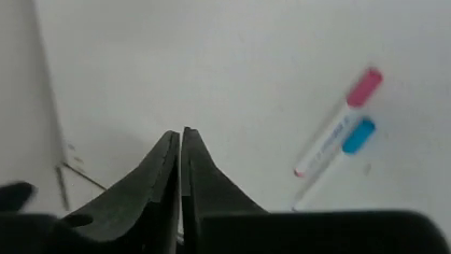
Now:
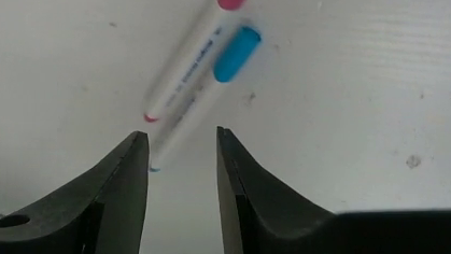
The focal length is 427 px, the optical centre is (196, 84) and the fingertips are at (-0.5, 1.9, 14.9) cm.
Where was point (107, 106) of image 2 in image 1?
[270, 161]
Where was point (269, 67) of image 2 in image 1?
[381, 148]
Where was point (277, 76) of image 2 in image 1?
[386, 155]
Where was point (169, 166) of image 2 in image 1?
[306, 209]
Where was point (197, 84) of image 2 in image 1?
[331, 155]
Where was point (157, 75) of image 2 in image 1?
[305, 145]
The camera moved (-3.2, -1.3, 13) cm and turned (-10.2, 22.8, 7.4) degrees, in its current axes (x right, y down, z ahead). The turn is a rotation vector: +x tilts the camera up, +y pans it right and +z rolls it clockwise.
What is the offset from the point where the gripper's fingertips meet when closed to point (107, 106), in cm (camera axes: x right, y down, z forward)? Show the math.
Match in image 1: (270, 161)
Lens distortion: small
Corrected for the turn = (270, 161) rotated by (10.2, -22.8, -7.4) degrees = (102, 85)
Disparity in y = 85 − 106 = -21 px
Pixels from centre = 85 − 84 = 1 px
Depth = (focal length × move down − pixels from centre × move ahead) ÷ disparity = (427 × (-1.3) − 1 × 13) ÷ (-21) = (-555.1 − 13) ÷ (-21) = -568.1 ÷ (-21) = 27.1 cm
Right of the camera = (x − centre x) × depth ÷ focal length = (107 − 196) × 27.1 ÷ 427 = -5.6 cm
Down from the camera = (y − centre y) × depth ÷ focal length = (106 − 84) × 27.1 ÷ 427 = 1.4 cm
From the fingertips = (right, down, depth) − fingertips = (-5.6, 1.4, 27.1) − (-0.5, 1.9, 14.9) = (-5.1, -0.5, 12.2) cm
Would the fingertips close on that exact spot? no
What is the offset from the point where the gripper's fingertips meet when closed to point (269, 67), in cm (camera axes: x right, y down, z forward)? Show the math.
Match in image 1: (381, 148)
Lens distortion: small
Corrected for the turn = (381, 148) rotated by (10.2, -22.8, -7.4) degrees = (201, 57)
Disparity in x = 201 − 269 = -68 px
Pixels from centre = 201 − 196 = 5 px
Depth = (focal length × move right − pixels from centre × move ahead) ÷ disparity = (427 × (-3.2) − 5 × 13) ÷ (-68) = (-1366.4 − 65) ÷ (-68) = -1431.4 ÷ (-68) = 21.1 cm
Right of the camera = (x − centre x) × depth ÷ focal length = (269 − 196) × 21.1 ÷ 427 = 3.6 cm
Down from the camera = (y − centre y) × depth ÷ focal length = (67 − 84) × 21.1 ÷ 427 = -0.8 cm
From the fingertips = (right, down, depth) − fingertips = (3.6, -0.8, 21.1) − (-0.5, 1.9, 14.9) = (4.1, -2.7, 6.2) cm
Would the fingertips close on that exact spot? no
